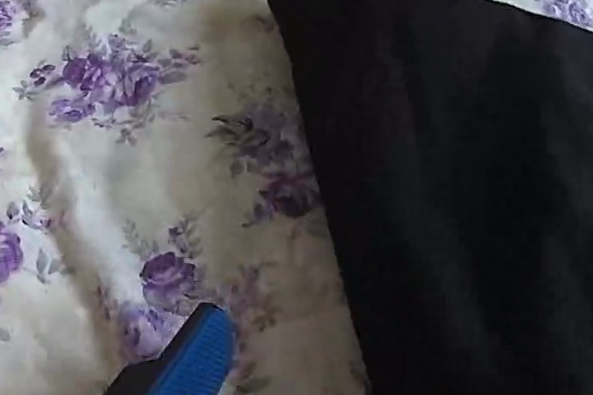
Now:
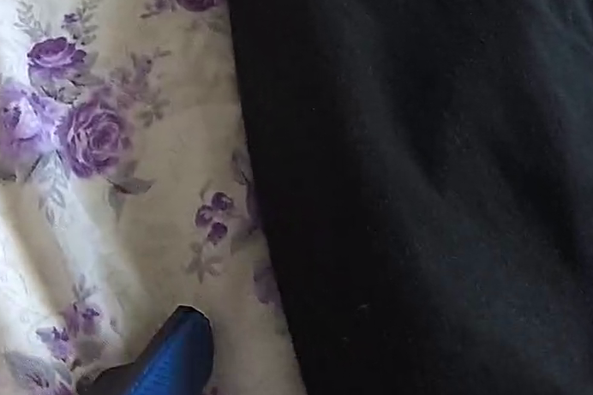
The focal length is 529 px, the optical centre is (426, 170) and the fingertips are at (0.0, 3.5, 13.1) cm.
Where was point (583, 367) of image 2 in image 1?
out of view
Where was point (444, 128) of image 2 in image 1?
[534, 323]
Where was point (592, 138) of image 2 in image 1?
out of view
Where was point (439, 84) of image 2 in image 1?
[525, 280]
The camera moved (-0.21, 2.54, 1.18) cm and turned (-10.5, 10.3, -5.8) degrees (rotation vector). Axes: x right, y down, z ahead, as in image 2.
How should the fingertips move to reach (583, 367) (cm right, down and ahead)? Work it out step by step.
Same point in image 1: out of view, so can't triangulate
Depth ≈ 12.4 cm
Right of the camera ≈ 4.0 cm
Down from the camera ≈ 5.0 cm
Offset = (right, down, depth) − fingertips = (4.0, 5.0, 12.4) − (0.0, 3.5, 13.1) = (4.0, 1.5, -0.7) cm
Would the fingertips close on that exact spot? maybe
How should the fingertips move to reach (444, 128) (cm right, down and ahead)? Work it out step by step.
Same point in image 1: (534, 323)
Lens distortion: small
Corrected for the turn = (534, 323) rotated by (10.5, -10.3, 5.8) degrees = (425, 225)
Shift in y = 225 − 128 = 97 px
Pixels from centre = 225 − 170 = 55 px
Depth = (focal length × move down − pixels from centre × move ahead) ÷ shift = (529 × 2.54 − 55 × 1.18) ÷ 97 = (1343.66 − 64.9) ÷ 97 = 1278.76 ÷ 97 = 13.2 cm
Right of the camera = (x − centre x) × depth ÷ focal length = (444 − 426) × 13.2 ÷ 529 = 0.4 cm
Down from the camera = (y − centre y) × depth ÷ focal length = (128 − 170) × 13.2 ÷ 529 = -1.0 cm
Offset = (right, down, depth) − fingertips = (0.4, -1.0, 13.2) − (0.0, 3.5, 13.1) = (0.4, -4.5, 0.1) cm
Would the fingertips close on that exact spot? no
